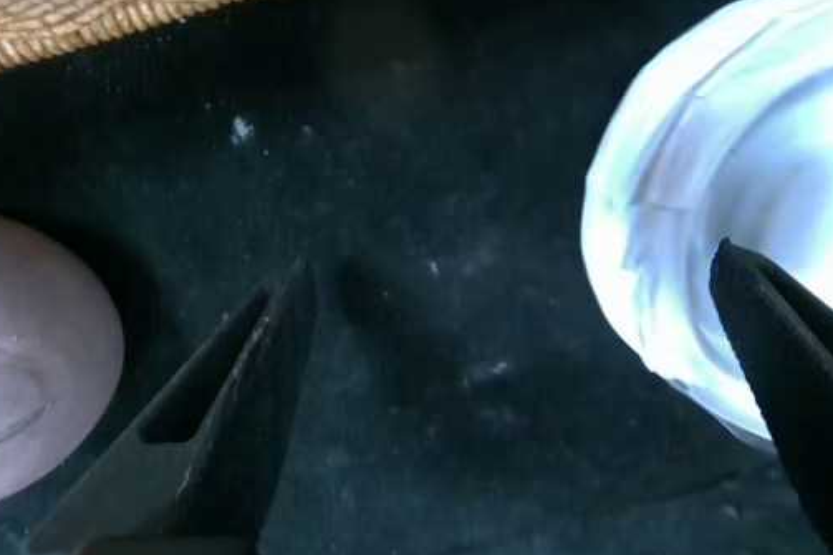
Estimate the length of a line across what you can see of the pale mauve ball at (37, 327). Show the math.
True size ≈ 5.7 cm
Endpoints: (37, 231), (37, 479)
Size in pixels = 479 − 231 = 248 px
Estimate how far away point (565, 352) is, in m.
0.15
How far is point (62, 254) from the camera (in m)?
0.12
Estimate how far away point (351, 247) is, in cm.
13.8
